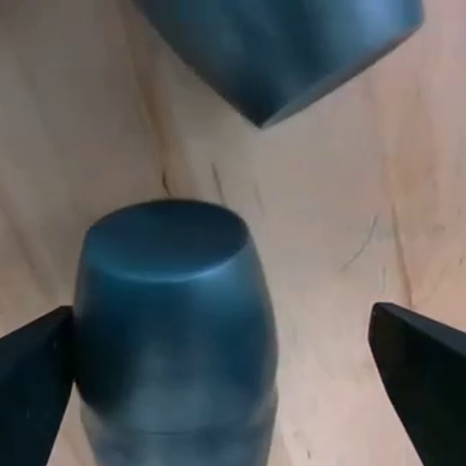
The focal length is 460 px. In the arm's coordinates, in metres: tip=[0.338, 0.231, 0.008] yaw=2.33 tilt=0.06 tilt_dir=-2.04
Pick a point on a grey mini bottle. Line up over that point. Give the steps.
Grey mini bottle: at (174, 346)
Going straight down, the gripper lands at: (237, 330)
Gap right in the image ≈ -0.014 m
Gap up in the image ≈ 0.009 m (measured in the arm's xy plane; from this camera angle, the point appears below the landing spot)
Image right, in the arm's axes = (cos(yaw), sin(yaw)) = (cos(2.33), sin(2.33)) = (-0.688, 0.725)
Image up, in the arm's axes = (-sin(yaw), cos(yaw)) = (-0.725, -0.688)
Move = gap right × image right + gap up × image up = -0.014 × (-0.688, 0.725) + 0.009 × (-0.725, -0.688) = (0.003, -0.016) m
Target = tip + move = (0.338, 0.231) + (0.003, -0.016) = (0.341, 0.215) m
Distance to move = √(0.003² + (-0.016)²) = 0.016 m
Lined up already (within 0.02 m)? 0.016 < 0.02, so yes
